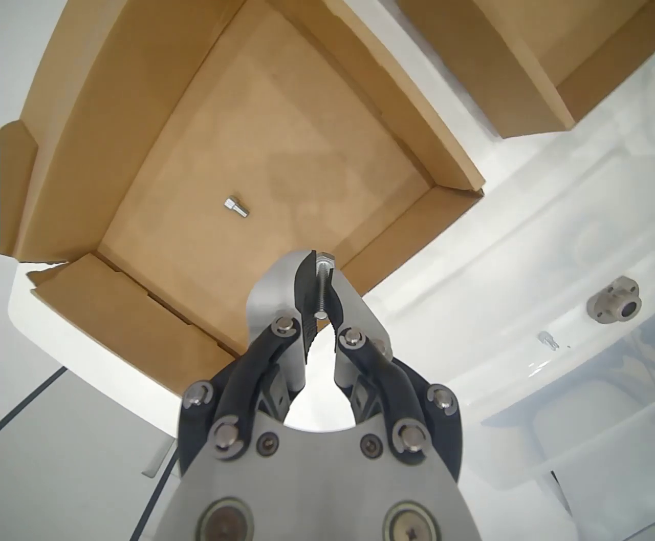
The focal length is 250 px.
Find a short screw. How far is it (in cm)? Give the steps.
Pixel: (236, 206)
Edge pixels: (226, 200), (248, 212)
Size in the image = sqrt((248 - 226)^2 + (212 - 200)^2) = 25 px
Physical size ≈ 2.2 cm
Depth = focal length * physical size / size in the image = 250 * 2.2 / 25 = 22.0 cm
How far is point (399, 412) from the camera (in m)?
0.065
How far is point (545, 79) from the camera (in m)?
0.119
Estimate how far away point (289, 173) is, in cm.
21.3
